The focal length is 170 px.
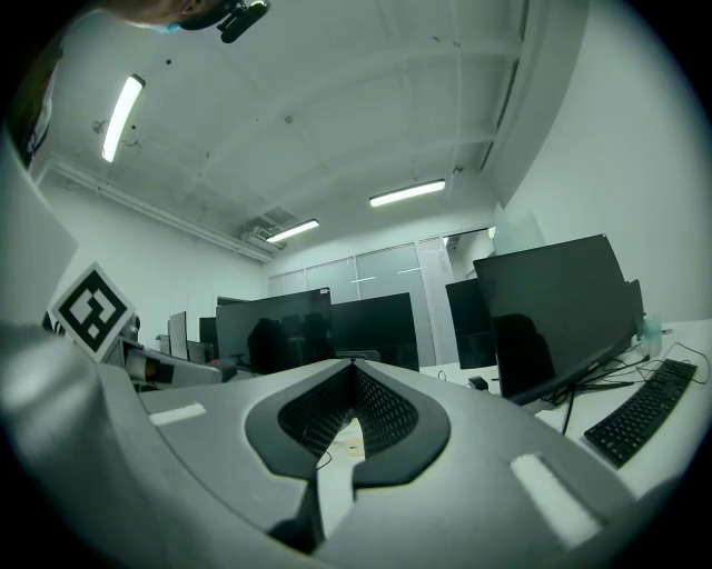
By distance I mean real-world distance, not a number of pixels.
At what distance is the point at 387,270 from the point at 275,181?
256.3 centimetres

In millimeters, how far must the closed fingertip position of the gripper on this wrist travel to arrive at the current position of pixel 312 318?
355

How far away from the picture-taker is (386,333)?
0.717m

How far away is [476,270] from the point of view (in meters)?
0.356

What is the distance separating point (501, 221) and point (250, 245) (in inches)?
186.87

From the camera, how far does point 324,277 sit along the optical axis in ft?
11.080

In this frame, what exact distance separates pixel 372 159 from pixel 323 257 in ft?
6.776

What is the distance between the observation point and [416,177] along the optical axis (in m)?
2.510

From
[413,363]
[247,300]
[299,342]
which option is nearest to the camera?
[299,342]

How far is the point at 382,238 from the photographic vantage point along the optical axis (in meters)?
3.110

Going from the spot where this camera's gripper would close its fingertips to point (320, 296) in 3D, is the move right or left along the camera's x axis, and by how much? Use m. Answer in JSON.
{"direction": "left", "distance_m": 0.089}

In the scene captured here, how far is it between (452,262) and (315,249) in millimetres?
2769

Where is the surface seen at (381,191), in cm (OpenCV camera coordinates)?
(50.8, -181.3, 322.1)

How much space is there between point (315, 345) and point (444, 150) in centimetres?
333.4

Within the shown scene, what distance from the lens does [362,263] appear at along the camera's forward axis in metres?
3.142

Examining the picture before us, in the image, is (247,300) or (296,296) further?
(247,300)

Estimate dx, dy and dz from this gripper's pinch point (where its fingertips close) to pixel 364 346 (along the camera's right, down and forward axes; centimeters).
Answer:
(4.3, 24.8, 62.2)

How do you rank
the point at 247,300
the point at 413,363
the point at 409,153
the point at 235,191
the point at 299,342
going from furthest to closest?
the point at 247,300 → the point at 235,191 → the point at 409,153 → the point at 413,363 → the point at 299,342

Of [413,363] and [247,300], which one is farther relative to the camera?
[247,300]

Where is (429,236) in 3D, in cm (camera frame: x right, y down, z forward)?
(131.3, -77.6, 281.7)

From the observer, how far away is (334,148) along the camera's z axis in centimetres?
216.1

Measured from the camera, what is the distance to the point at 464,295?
24.61 inches

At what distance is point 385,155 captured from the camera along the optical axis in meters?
2.157

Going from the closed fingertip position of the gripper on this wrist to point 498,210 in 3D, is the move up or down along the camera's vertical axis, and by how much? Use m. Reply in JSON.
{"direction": "up", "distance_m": 1.046}

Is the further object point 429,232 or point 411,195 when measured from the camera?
point 429,232

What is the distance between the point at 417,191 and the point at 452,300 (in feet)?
7.137

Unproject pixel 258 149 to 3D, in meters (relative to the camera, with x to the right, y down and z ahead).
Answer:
(-1.412, -1.885, 1.870)
